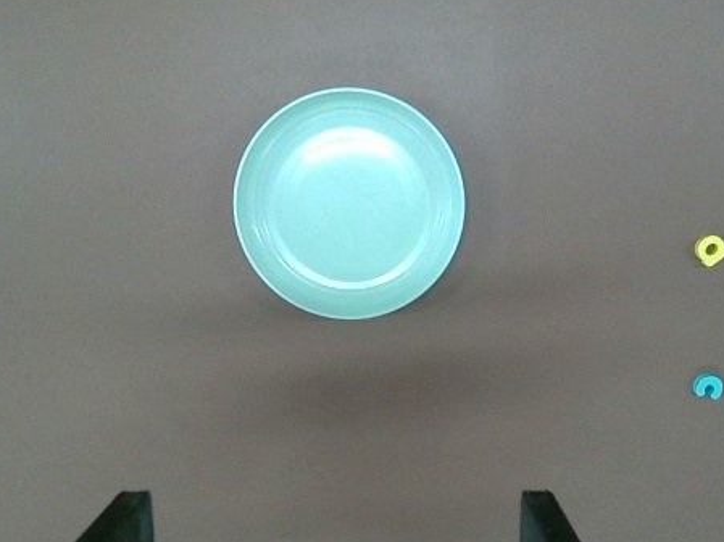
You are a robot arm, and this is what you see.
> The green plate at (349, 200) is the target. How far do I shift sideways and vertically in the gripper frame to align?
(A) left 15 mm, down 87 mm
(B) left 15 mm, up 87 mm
(B) left 15 mm, up 87 mm
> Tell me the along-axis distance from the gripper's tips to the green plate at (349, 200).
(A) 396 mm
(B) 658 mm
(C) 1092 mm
(A) 396 mm
